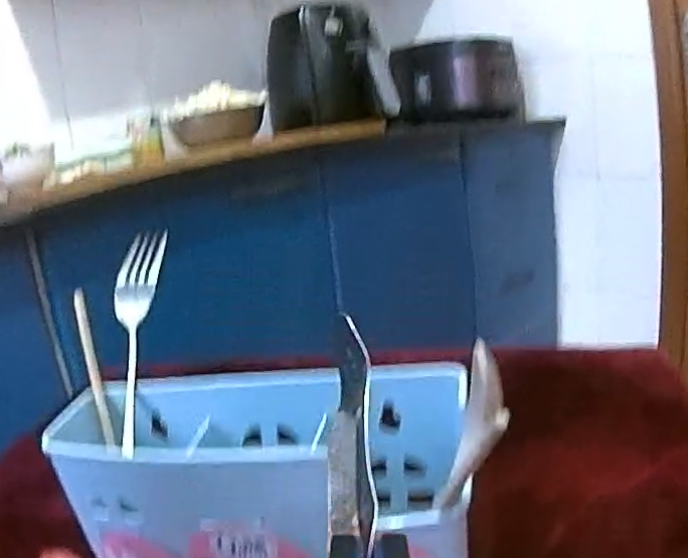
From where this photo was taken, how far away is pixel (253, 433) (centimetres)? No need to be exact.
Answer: 29 centimetres
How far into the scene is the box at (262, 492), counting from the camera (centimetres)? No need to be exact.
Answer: 23 centimetres
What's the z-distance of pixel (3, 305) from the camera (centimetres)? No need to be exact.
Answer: 66 centimetres
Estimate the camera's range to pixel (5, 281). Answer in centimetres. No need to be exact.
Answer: 66 centimetres
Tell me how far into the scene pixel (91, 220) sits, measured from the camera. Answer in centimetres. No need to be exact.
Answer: 73 centimetres
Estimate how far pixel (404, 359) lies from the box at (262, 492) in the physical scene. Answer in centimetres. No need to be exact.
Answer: 34 centimetres
